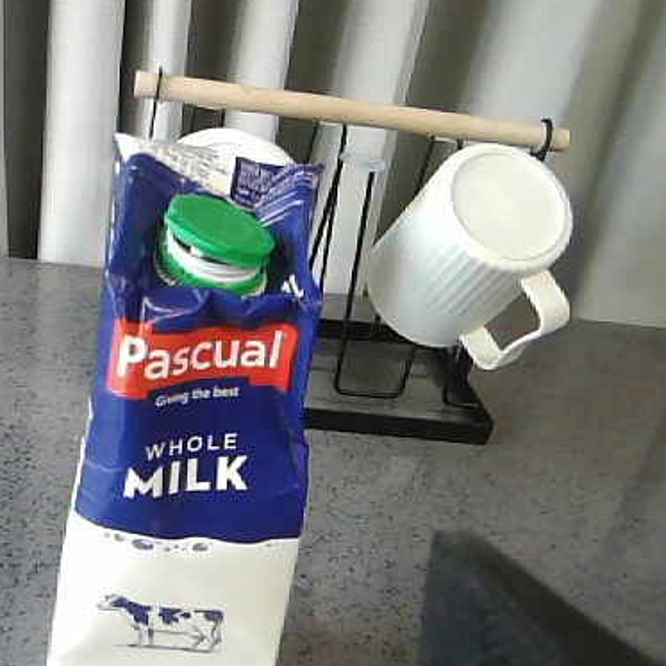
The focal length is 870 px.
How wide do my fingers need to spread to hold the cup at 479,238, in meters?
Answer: 0.100 meters
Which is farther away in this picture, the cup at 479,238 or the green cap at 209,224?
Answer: The cup
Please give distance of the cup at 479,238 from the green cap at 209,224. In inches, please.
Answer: 9.7 inches
